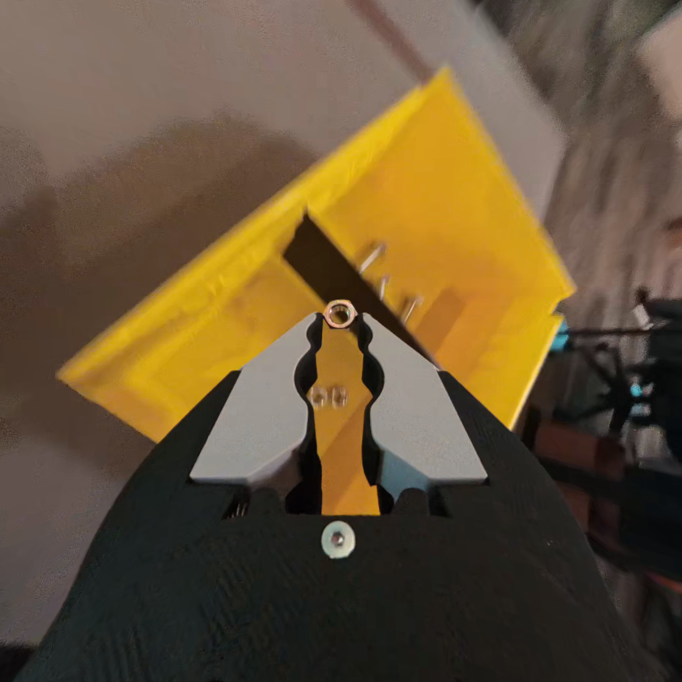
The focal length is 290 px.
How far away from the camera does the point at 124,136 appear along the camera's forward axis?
199 mm

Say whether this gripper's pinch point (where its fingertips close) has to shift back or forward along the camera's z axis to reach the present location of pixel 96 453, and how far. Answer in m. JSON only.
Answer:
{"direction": "forward", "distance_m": 0.029}

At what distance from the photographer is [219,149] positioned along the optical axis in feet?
0.746

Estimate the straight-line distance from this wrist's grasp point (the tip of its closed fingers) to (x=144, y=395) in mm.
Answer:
118

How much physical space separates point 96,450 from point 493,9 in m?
2.468

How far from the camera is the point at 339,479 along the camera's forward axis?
9.36 inches

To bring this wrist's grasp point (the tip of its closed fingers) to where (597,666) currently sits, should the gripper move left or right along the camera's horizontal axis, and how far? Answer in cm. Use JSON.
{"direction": "right", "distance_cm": 3.4}

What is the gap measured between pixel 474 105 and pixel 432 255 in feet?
0.776

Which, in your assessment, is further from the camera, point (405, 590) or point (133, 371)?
point (133, 371)

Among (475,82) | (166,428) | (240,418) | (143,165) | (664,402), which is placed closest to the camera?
(240,418)

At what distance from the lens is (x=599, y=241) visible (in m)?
1.888

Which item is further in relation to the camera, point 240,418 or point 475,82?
point 475,82

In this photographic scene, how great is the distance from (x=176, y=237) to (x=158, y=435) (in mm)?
141

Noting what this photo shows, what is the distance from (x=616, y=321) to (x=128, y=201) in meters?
2.661

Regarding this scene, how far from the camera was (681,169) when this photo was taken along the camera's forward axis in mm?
2699

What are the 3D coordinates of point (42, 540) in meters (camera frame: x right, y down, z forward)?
(-0.177, 0.118, 0.169)

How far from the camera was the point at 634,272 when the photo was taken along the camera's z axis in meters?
2.110

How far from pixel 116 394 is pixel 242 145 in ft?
0.695

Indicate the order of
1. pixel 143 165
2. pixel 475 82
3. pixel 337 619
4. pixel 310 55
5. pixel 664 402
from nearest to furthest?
pixel 337 619 → pixel 143 165 → pixel 310 55 → pixel 475 82 → pixel 664 402

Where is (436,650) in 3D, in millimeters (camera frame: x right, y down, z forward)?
(13, 42, 39)

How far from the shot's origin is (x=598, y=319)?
5.996 feet

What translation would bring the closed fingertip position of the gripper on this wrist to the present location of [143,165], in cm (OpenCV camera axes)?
(-14.0, -11.2, 5.0)

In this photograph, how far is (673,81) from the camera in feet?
8.414

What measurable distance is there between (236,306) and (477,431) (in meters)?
0.193

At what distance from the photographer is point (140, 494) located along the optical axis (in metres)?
0.061

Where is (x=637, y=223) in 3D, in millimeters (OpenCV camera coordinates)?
(2262, -895, 2181)

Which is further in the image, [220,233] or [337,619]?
[220,233]
